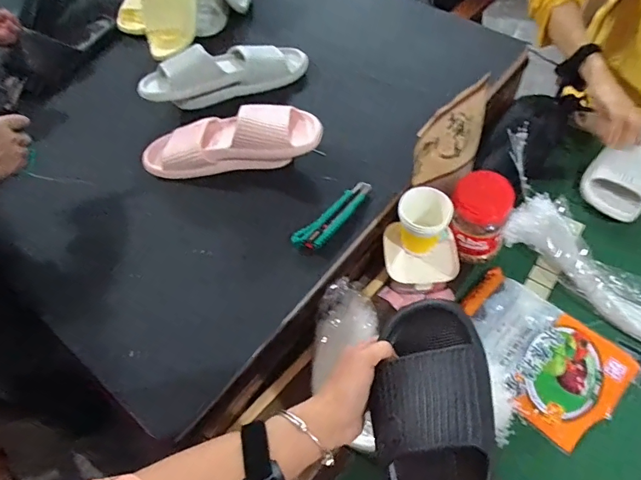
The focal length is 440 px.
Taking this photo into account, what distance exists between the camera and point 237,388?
57.7 cm

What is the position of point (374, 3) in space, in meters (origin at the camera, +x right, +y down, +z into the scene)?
(0.129, -0.555, 1.018)

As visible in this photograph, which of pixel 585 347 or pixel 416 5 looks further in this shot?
pixel 416 5

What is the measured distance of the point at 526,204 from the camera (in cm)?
72.2

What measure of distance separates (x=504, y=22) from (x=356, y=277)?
2002 millimetres

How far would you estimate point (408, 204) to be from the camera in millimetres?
618

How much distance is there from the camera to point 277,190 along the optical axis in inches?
33.55

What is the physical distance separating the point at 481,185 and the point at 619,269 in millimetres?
277

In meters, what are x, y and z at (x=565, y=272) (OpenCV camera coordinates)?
(0.393, 0.052, 0.674)

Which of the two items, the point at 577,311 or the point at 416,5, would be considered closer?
the point at 577,311

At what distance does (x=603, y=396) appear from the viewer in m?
0.578

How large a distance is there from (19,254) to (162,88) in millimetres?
375

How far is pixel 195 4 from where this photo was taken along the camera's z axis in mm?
1003

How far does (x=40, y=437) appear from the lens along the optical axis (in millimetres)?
1287

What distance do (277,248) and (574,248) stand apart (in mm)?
541

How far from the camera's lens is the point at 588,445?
600 mm

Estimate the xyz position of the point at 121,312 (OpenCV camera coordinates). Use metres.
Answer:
(-0.307, 0.113, 0.698)

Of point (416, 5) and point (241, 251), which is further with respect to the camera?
point (416, 5)

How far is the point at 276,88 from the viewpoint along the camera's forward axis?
86.2cm

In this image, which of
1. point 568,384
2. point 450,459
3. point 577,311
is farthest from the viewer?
point 577,311

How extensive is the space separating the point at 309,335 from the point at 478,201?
33.1cm

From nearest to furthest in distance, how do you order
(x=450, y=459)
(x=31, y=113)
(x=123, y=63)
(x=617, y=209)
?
(x=450, y=459) < (x=617, y=209) < (x=31, y=113) < (x=123, y=63)

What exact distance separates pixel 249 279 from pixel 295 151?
30.2cm
